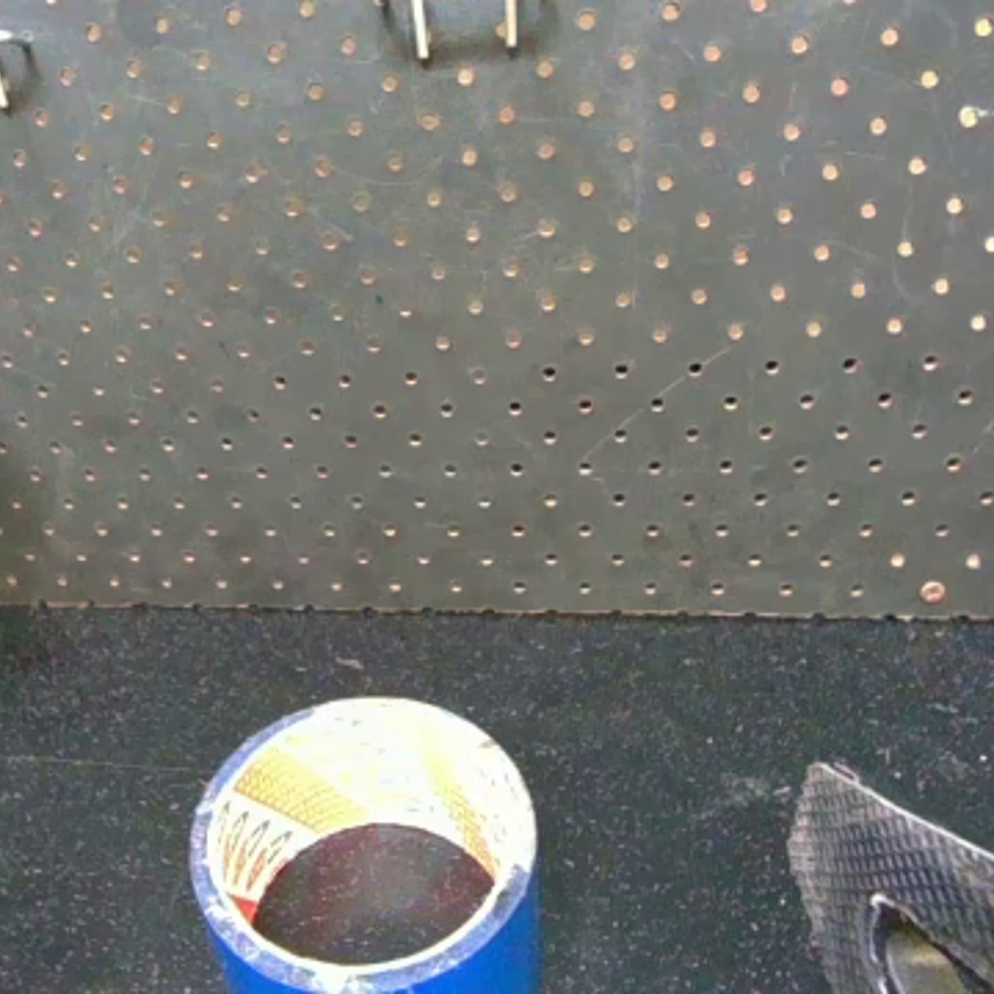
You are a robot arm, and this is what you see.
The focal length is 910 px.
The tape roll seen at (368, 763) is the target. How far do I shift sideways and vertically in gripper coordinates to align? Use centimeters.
left by 0.4 centimeters / down by 12.3 centimeters

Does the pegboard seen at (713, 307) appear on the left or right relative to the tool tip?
right

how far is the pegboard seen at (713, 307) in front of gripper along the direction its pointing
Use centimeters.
~23.1 centimeters

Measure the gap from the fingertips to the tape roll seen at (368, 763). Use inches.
~7.0 inches

